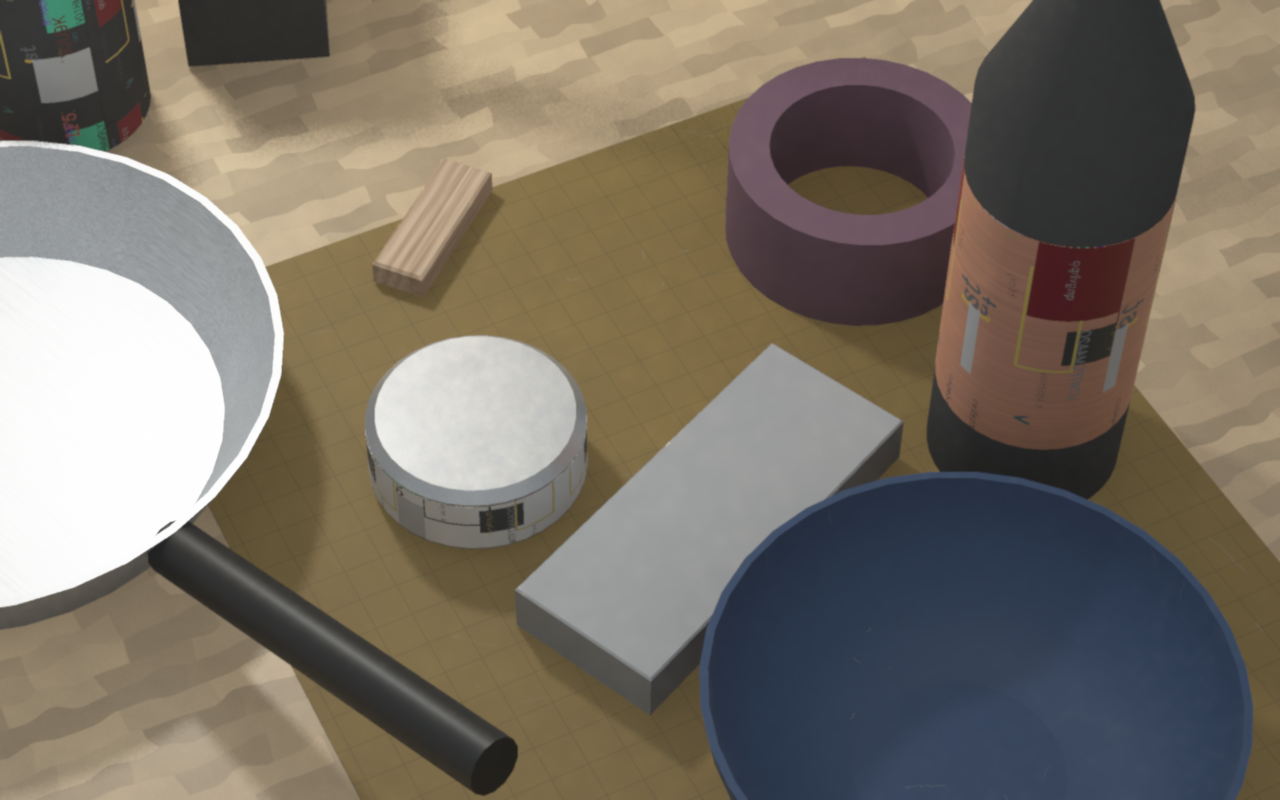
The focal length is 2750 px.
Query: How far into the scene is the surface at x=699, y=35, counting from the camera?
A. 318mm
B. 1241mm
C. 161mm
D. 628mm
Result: B.
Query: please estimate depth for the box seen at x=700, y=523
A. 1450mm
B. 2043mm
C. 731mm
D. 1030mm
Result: D.
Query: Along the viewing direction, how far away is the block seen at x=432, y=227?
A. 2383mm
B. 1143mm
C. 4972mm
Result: B.
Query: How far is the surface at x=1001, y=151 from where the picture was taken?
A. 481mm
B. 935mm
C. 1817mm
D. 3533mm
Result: B.
